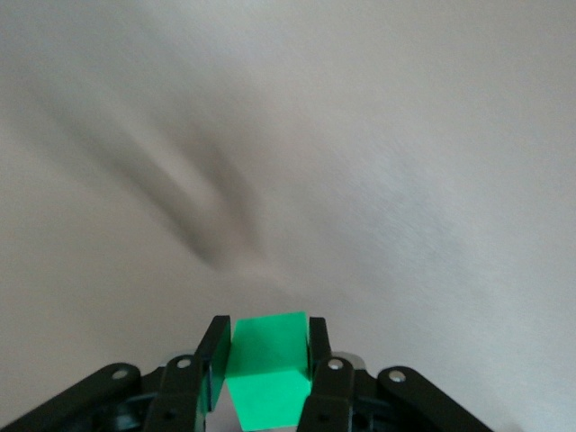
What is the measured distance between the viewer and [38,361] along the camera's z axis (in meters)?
0.260

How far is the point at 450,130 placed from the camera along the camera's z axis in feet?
0.634

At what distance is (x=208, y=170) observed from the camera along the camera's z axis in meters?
0.201

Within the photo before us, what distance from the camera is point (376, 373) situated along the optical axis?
0.878ft

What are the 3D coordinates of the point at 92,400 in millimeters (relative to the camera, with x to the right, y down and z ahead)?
(-57, 52, 99)

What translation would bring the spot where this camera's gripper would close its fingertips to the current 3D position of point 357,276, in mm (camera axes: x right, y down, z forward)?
(55, -24, 68)

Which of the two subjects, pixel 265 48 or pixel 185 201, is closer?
pixel 265 48

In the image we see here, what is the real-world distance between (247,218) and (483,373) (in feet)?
0.737

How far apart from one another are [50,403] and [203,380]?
0.043m

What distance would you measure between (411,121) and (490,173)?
0.059m

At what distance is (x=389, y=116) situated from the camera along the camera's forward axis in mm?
189

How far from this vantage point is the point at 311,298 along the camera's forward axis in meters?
0.239

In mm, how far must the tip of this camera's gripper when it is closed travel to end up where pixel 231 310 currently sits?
84

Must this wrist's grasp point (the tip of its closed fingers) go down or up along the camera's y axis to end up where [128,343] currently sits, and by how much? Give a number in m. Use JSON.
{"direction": "down", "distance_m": 0.028}

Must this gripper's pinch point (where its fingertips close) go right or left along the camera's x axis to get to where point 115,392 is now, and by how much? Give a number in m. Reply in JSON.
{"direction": "left", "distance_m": 0.042}

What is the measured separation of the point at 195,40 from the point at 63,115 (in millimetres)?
83

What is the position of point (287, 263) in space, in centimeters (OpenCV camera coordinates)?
(-0.2, 2.8, 22.7)

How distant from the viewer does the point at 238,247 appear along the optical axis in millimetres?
222

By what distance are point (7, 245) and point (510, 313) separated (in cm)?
34.2

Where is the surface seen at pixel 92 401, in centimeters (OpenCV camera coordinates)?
(-5.6, 5.2, 9.8)

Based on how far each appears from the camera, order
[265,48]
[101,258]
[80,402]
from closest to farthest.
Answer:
[80,402], [265,48], [101,258]

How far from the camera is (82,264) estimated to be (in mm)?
225

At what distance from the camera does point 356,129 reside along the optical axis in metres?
0.192

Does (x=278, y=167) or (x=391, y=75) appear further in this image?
(x=278, y=167)

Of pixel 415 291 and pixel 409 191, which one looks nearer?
pixel 409 191

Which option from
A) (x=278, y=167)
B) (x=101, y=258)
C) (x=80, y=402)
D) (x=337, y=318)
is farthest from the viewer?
(x=337, y=318)

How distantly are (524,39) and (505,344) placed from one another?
0.684ft
